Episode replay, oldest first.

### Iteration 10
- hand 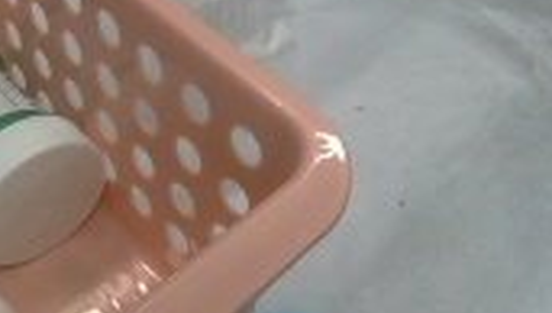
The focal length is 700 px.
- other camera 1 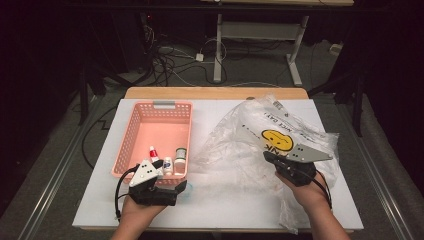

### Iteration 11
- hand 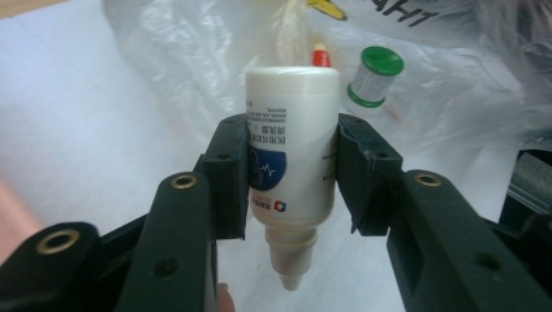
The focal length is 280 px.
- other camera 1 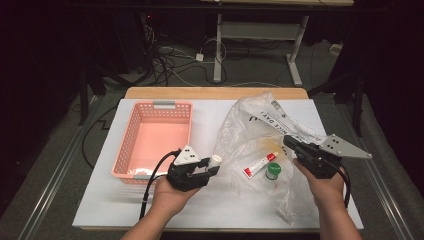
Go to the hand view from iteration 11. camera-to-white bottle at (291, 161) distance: 0.095 m.
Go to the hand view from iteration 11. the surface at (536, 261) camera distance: 0.063 m.
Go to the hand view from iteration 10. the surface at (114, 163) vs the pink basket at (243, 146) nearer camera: The pink basket at (243, 146).
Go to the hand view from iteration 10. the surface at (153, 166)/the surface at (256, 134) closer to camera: The surface at (256, 134).
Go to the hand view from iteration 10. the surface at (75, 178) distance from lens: 0.179 m.
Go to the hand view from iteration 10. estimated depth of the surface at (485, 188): 0.234 m.
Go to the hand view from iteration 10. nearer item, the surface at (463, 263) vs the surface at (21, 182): The surface at (21, 182).
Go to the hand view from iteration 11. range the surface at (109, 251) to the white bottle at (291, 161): 0.057 m.
